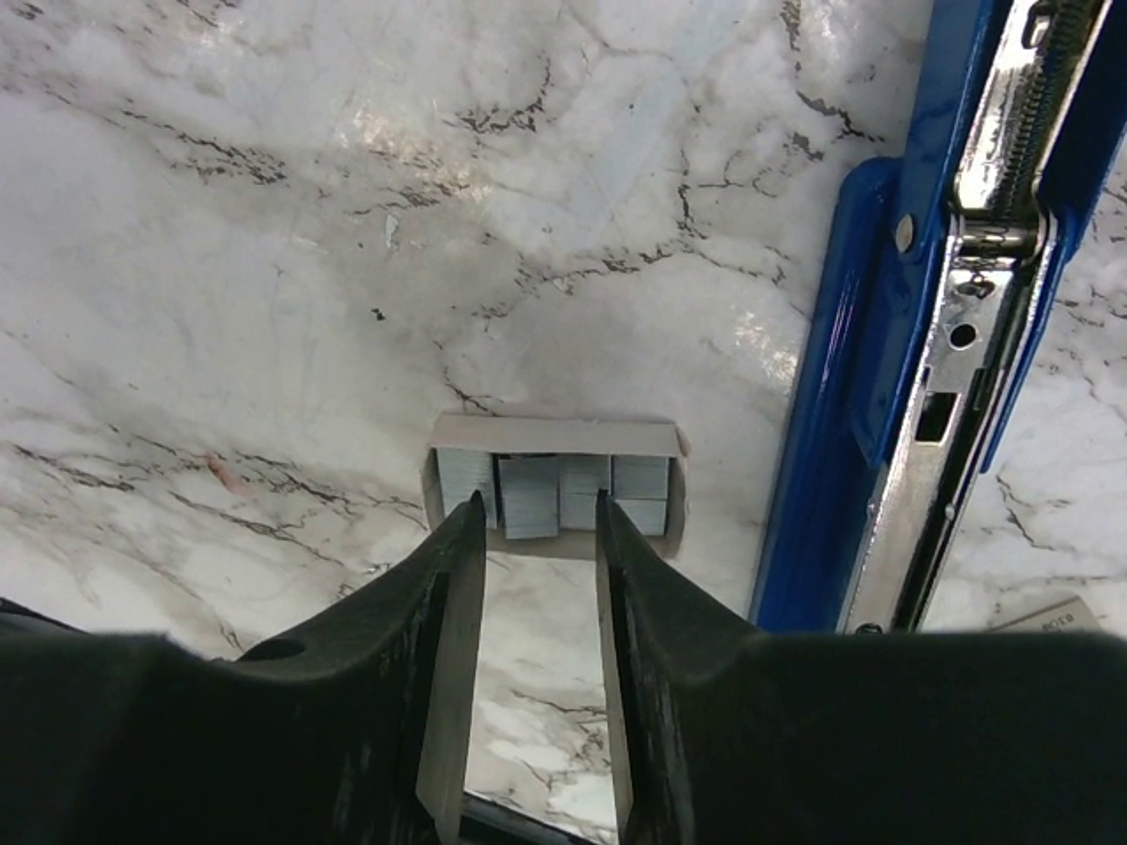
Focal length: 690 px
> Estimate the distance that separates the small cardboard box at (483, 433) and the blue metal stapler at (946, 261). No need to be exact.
around 9 cm
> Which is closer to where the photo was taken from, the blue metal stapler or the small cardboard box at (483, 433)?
the blue metal stapler
